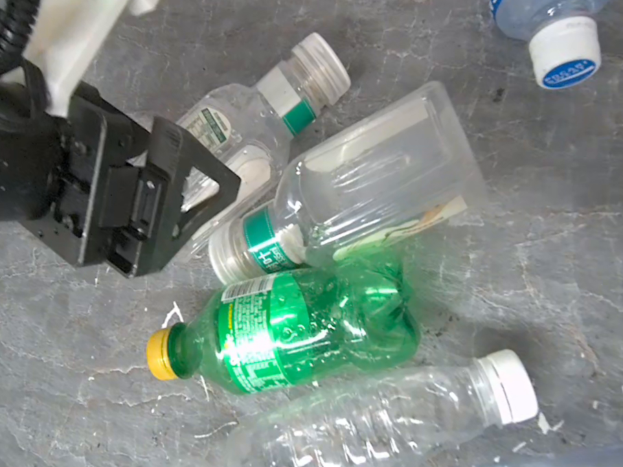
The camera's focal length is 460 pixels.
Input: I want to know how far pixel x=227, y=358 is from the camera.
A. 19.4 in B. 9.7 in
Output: B
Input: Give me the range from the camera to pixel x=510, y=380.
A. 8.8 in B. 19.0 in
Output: A
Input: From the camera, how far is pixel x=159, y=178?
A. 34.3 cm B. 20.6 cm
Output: B
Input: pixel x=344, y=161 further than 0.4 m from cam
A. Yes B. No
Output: B
